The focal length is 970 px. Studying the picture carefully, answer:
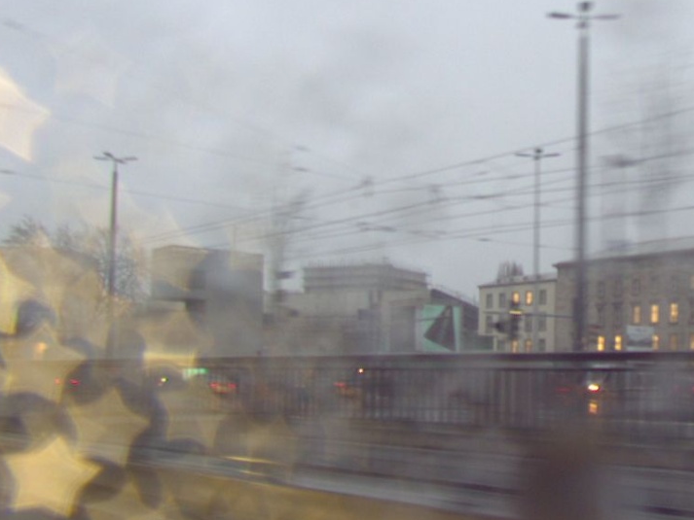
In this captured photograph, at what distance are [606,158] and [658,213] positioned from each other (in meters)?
2.39

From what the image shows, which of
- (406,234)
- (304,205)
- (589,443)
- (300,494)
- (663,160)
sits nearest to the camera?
(663,160)

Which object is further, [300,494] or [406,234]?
[406,234]

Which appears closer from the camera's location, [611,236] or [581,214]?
[611,236]

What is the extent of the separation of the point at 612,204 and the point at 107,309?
51592mm

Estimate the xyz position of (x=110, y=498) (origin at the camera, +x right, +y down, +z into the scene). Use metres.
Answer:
(-2.28, 2.32, 10.12)

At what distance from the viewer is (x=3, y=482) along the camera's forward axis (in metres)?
12.4

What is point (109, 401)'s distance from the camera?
10819mm

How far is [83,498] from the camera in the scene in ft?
34.1

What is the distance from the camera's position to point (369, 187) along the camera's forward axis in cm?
3008

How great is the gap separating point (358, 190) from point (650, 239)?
56.3ft

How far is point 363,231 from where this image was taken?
30.0 meters

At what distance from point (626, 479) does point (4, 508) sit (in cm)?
708

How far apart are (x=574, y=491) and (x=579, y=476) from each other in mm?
221

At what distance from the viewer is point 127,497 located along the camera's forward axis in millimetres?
9975

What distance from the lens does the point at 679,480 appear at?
1119 centimetres

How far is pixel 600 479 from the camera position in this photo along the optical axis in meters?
12.2

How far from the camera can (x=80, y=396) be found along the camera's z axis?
11.6 metres

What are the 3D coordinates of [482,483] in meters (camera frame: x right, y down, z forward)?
(2.00, 3.19, 14.02)

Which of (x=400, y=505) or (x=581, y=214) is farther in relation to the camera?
(x=581, y=214)

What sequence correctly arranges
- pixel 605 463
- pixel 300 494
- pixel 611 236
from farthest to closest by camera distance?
pixel 300 494, pixel 611 236, pixel 605 463

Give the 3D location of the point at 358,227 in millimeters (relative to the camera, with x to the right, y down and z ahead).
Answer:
(455, -922, 29750)

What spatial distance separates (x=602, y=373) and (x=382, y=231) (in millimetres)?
18178
